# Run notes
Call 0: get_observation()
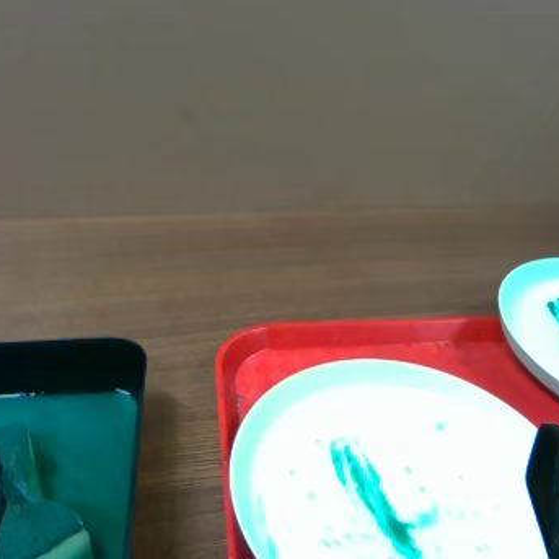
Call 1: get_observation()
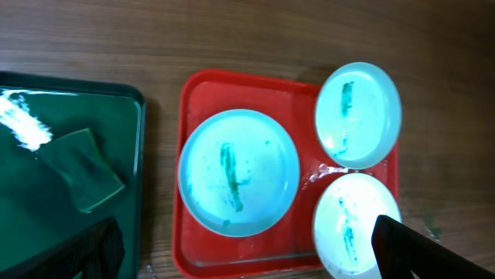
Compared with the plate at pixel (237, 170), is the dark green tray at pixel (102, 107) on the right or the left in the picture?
Left

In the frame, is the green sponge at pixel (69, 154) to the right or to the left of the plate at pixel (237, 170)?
Left

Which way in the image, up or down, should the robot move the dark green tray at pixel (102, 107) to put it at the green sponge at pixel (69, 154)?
Down

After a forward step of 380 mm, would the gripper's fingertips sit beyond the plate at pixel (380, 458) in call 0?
Yes

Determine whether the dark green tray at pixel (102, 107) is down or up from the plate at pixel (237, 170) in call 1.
Up

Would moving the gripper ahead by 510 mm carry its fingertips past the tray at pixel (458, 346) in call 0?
Yes

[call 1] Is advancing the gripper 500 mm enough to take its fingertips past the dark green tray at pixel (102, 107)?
Yes

